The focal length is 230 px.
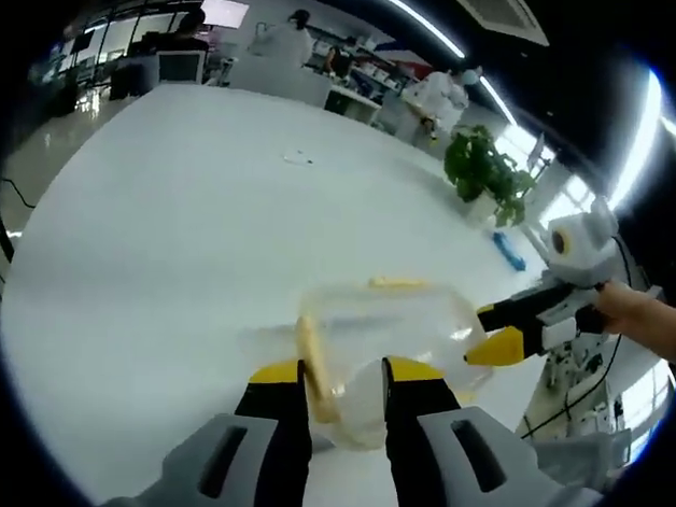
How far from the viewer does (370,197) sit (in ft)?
1.420

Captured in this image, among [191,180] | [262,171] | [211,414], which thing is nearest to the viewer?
[211,414]

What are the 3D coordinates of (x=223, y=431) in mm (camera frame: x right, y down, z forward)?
(-36, 54, 47)

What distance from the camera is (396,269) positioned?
313mm

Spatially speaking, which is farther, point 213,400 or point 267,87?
point 267,87

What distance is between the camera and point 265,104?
2.025 feet

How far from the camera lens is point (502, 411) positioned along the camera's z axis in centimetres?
20.5

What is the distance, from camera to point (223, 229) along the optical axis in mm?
229

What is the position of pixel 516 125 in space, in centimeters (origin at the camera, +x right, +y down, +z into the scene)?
(407.6, -298.9, 342.0)

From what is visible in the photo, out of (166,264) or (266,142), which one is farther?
(266,142)

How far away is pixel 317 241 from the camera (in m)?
0.281

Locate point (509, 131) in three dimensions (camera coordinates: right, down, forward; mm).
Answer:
(3957, -2856, 3610)

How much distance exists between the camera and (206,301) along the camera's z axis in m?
0.170

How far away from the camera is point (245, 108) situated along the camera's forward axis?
0.531 metres

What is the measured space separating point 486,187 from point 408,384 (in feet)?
2.380

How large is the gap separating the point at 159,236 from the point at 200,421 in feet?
0.584

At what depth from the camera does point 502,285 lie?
47.1cm

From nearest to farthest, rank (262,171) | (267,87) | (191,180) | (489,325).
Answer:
(489,325), (191,180), (262,171), (267,87)

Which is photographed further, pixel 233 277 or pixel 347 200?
pixel 347 200

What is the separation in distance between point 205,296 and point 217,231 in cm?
8.0

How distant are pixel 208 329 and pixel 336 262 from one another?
0.164 metres

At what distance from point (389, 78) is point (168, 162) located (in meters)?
5.284

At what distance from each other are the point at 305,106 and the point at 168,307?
948 mm
